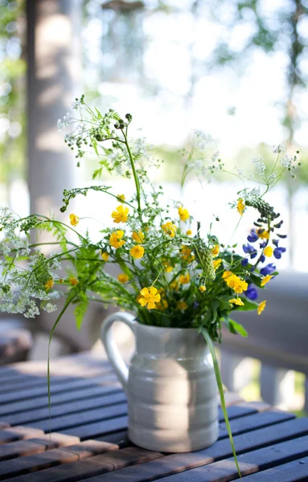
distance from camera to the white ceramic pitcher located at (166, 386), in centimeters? approximately 110.7 centimeters
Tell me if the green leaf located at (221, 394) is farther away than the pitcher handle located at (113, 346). nope
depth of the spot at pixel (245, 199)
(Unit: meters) approximately 1.034 meters
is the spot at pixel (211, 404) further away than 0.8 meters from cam yep
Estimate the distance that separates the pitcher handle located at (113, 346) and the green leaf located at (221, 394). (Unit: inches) approximately 11.6 inches
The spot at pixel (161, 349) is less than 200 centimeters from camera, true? yep
